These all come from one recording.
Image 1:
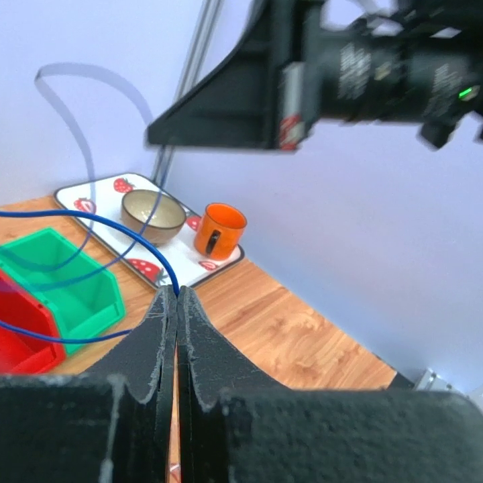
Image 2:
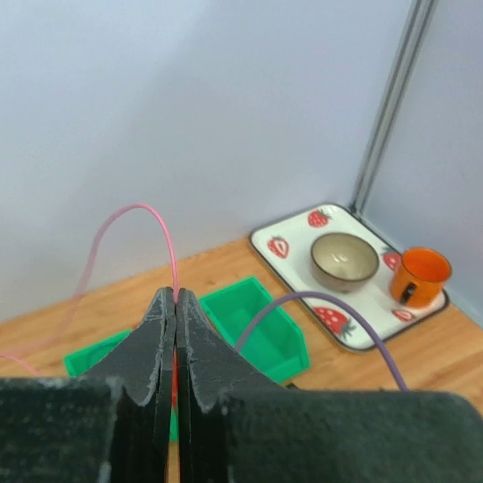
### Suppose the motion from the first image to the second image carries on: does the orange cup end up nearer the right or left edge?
Right.

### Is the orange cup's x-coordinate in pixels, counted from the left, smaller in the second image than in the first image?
No.

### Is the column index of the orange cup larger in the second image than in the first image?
Yes.

